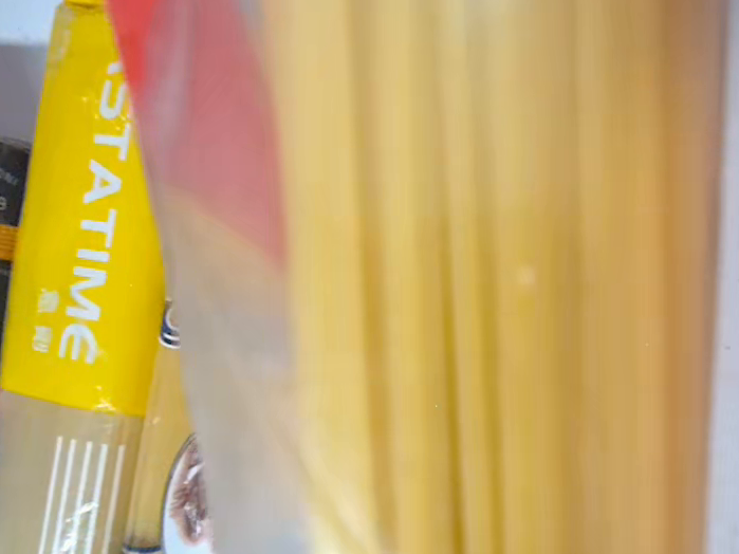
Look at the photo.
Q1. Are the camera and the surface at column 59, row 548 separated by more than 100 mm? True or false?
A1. True.

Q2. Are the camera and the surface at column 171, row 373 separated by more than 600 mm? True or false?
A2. False.

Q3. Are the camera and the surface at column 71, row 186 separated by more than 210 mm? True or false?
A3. True.

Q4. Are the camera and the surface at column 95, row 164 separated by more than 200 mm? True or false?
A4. True.

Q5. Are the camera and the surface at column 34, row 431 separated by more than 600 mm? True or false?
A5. False.

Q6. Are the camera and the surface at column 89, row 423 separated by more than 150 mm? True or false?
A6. True.

